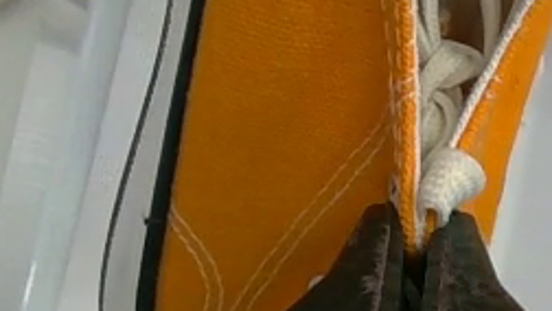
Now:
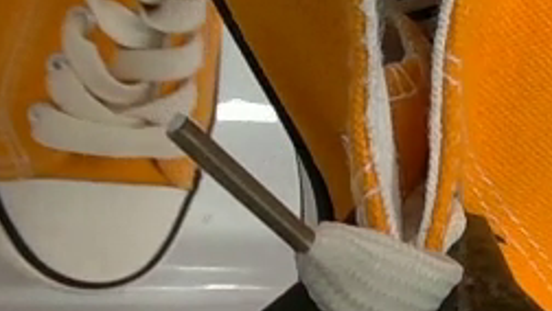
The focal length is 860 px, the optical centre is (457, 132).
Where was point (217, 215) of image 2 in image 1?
out of view
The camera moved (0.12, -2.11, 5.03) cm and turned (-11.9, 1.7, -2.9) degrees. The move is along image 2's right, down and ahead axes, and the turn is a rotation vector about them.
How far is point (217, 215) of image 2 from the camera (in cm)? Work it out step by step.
Same point in image 1: out of view, so can't triangulate
Depth by eye ≈ 37.3 cm
